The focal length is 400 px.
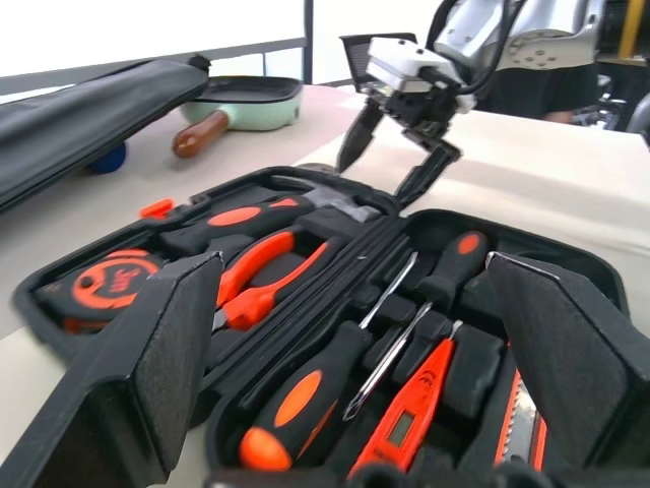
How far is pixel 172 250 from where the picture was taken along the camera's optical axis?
0.857 ft

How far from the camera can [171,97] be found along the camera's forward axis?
45.8 centimetres

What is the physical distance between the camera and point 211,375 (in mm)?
171

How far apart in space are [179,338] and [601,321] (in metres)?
0.073

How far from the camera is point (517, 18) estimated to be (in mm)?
273

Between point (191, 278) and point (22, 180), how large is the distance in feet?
0.992

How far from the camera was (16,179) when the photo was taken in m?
0.299

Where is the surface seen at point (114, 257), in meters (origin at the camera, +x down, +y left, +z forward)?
(0.008, 0.128, 0.243)

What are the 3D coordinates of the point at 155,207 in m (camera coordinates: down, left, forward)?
(-0.028, 0.130, 0.307)

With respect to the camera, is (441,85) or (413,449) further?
(441,85)

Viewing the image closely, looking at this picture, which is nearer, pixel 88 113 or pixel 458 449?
pixel 458 449

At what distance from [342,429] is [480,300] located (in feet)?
0.370

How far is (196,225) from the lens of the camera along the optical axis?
0.281 metres

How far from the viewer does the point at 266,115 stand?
1.776 feet

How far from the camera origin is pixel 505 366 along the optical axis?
19.2cm

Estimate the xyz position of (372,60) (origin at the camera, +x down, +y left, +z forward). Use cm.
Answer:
(-13.9, -3.6, 30.0)

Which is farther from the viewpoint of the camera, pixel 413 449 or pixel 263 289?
pixel 263 289

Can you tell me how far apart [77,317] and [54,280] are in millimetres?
43

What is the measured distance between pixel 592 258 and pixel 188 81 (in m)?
0.467

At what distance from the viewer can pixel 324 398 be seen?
0.561 ft

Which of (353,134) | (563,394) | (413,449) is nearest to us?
(563,394)

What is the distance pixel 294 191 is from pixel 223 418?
0.225 metres

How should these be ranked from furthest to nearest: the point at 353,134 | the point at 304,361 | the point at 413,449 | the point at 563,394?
the point at 353,134 → the point at 304,361 → the point at 413,449 → the point at 563,394
